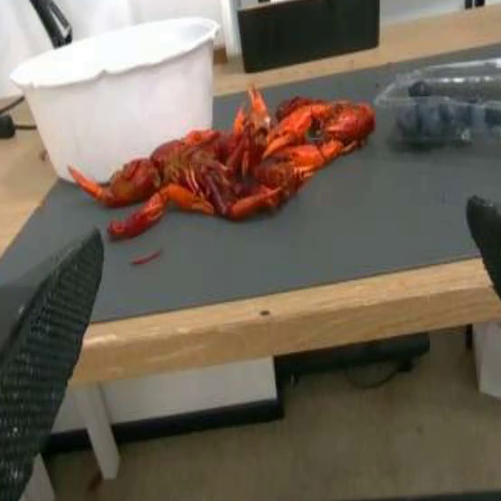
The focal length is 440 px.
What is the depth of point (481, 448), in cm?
103.0
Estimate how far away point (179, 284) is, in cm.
30.4
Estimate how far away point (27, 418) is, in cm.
7.8
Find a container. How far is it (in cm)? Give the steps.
Position in the image: (109, 95)
Endpoints: (40, 133), (212, 50)
Apparent size = √((212 - 40)² + (133 - 50)²) = 191 px
Actual size ≈ 18.9 cm
Depth = focal length · actual size / apparent size = 440 · 18.9 / 191 = 43.5 cm
